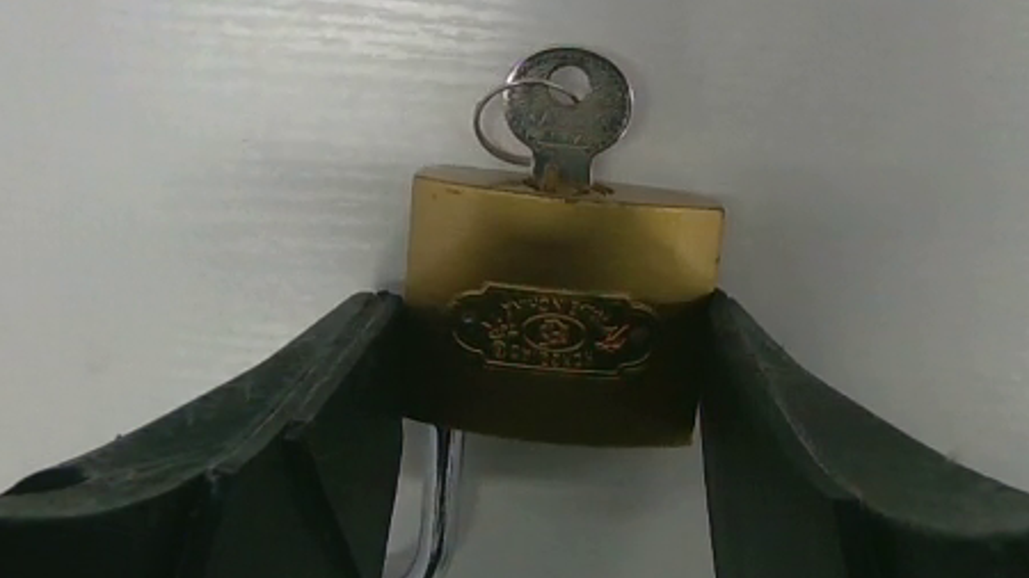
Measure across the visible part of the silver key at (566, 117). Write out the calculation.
True size ~ 1.8 cm
Edges: (510, 78), (607, 147)
Apparent size = sqrt((607 - 510)**2 + (147 - 78)**2) = 119 px
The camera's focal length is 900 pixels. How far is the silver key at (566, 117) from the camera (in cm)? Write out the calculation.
Distance = focal length * true size / apparent size = 900 * 1.8 / 119 = 13.6 cm
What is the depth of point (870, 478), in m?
0.074
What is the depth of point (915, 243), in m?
0.150
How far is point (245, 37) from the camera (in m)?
0.146
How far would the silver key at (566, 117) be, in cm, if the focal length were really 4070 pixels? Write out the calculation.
Distance = focal length * true size / apparent size = 4070 * 1.8 / 119 = 61.6 cm
